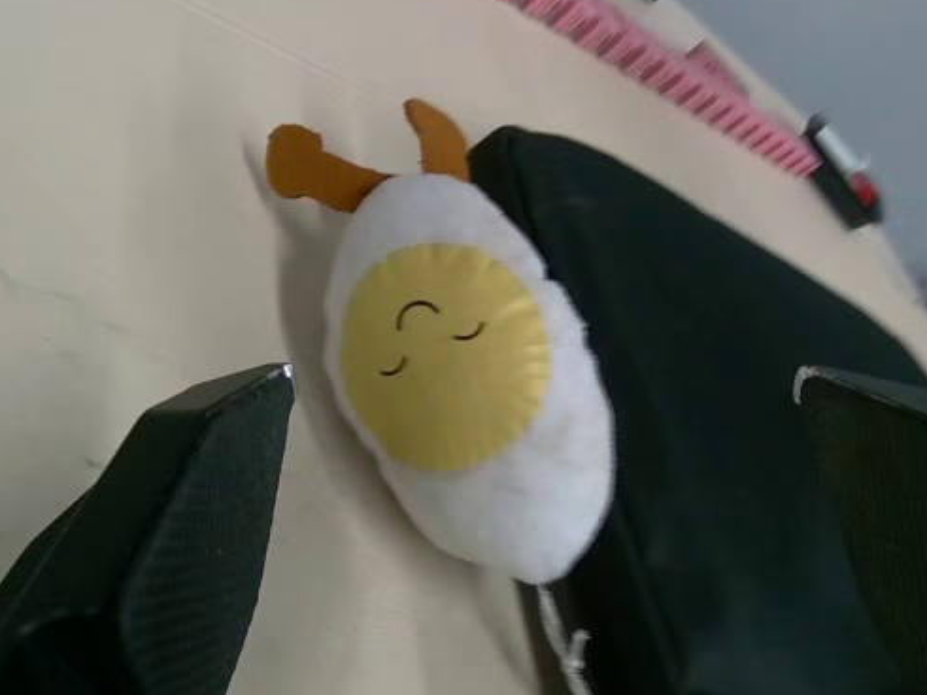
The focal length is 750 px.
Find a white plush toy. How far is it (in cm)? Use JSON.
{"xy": [463, 374], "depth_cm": 14.6}
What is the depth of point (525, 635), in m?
0.16
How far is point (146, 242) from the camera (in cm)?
15.2
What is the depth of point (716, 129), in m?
0.54
